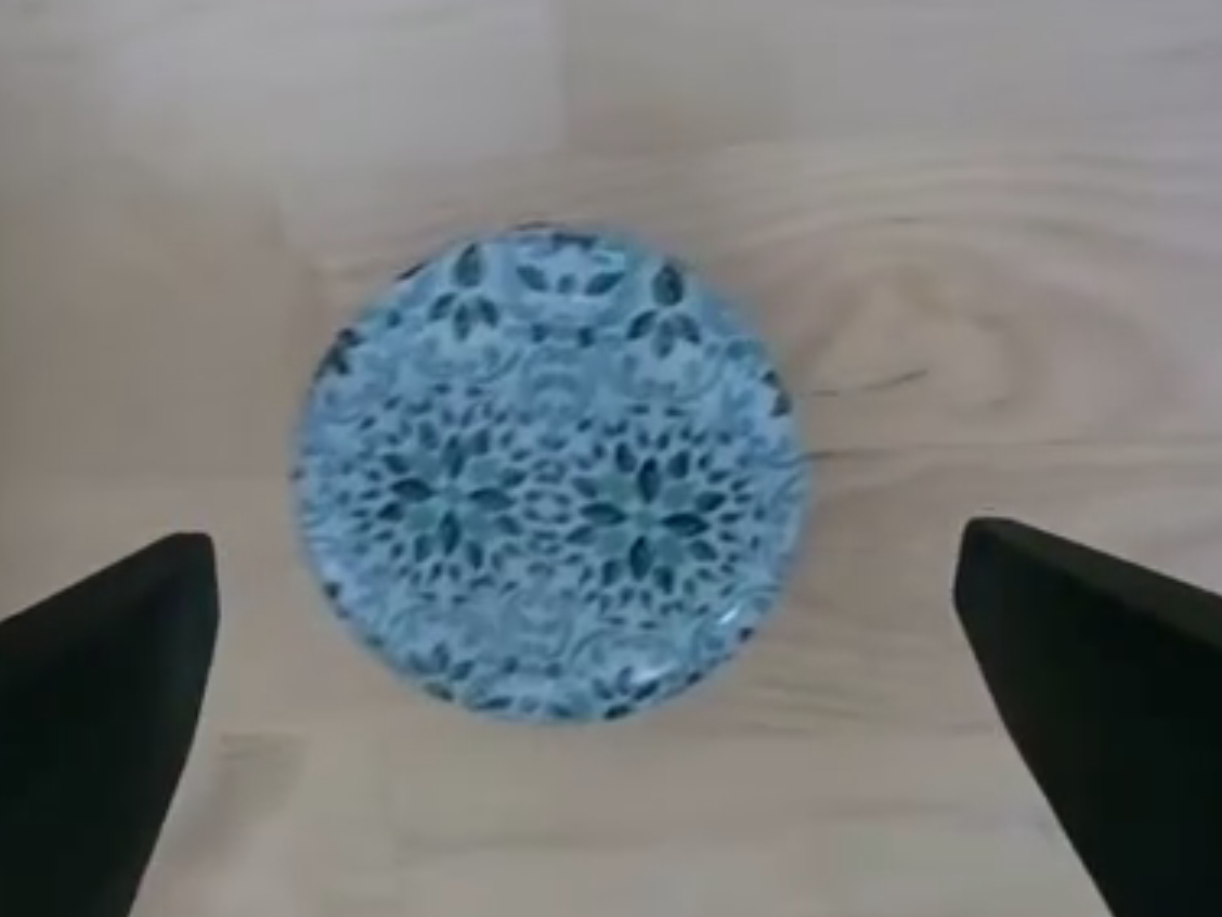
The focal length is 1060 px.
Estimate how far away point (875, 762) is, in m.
0.17
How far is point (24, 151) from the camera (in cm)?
17.2
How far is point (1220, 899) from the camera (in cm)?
7.5
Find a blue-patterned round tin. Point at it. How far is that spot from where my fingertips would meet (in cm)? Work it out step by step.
Where the fingertips would meet: pixel (581, 562), depth ≈ 11.0 cm
Blue-patterned round tin: pixel (544, 473), depth ≈ 12.7 cm
Forward = object depth − fingertip depth = 12.7 − 11.0 = 1.7 cm
Right of the fingertips ≈ -0.3 cm
Down from the fingertips ≈ -0.8 cm
Total distance = √(forward² + right² + down²) = √(1.7² + (-0.3)² + (-0.8)²) = 1.9 cm
